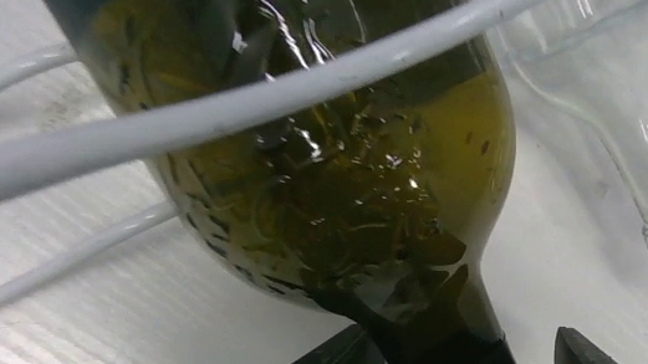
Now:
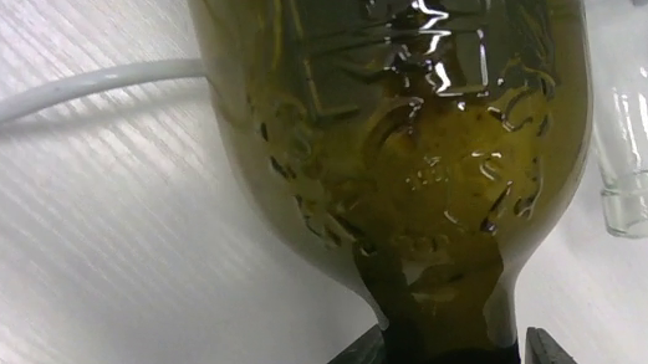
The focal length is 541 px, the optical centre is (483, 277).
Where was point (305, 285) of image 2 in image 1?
out of view
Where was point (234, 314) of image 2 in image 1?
out of view
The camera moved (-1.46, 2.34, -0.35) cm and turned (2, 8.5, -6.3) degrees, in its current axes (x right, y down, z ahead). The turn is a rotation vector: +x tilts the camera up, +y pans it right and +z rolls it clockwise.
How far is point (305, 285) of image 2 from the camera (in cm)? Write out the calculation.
In image 1: out of view, so can't triangulate
Depth by eye ≈ 16.2 cm
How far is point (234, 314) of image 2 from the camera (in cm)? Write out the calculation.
In image 1: out of view, so can't triangulate
Depth by eye ≈ 15.3 cm
